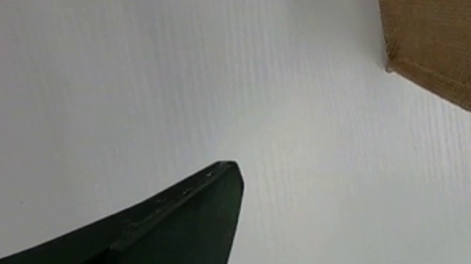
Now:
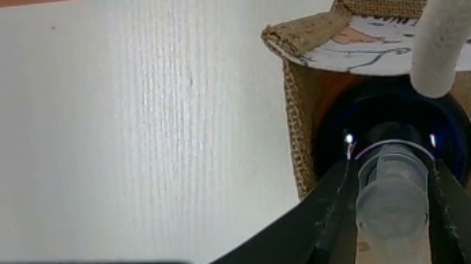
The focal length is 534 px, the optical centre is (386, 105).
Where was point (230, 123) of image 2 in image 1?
out of view
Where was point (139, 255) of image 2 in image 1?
[192, 148]
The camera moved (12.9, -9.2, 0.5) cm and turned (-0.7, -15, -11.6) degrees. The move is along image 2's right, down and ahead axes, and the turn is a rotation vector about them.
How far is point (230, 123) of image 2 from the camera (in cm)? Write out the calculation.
Same point in image 1: out of view, so can't triangulate
Depth by eye ~ 32.3 cm
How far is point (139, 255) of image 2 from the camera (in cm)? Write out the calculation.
Same point in image 1: (192, 148)
Lens distortion: small
Corrected for the turn = (192, 148) rotated by (0.7, 15, 11.6) degrees = (335, 115)
Disparity in x = 335 - 139 = 196 px
Pixels from centre = 335 - 386 = -51 px
Depth = (focal length * move right - pixels from centre * move ahead) / disparity = (534 * 12.9 - (-51) * 0.5) / 196 = (6888.6 - (-25.5)) / 196 = 6914.1 / 196 = 35.3 cm
